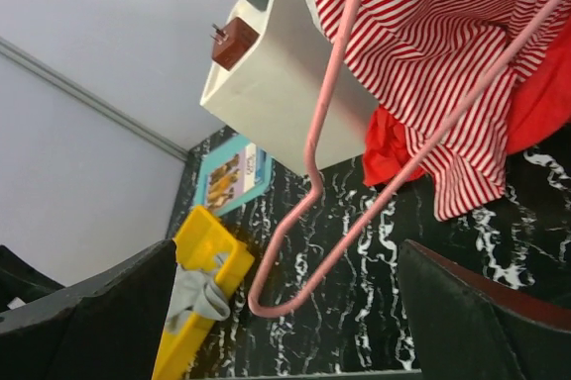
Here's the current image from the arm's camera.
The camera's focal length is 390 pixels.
**If I flick the red cloth at [559, 95] sideways toward whichever left-or-right border of the image is closest, does it go left or right?
a: left b: right**
b

**Where should a robot be, right or left of the red cloth at [559, 95], to pull it away from the side edge of the picture it's nearest?
a: left b: right**
a

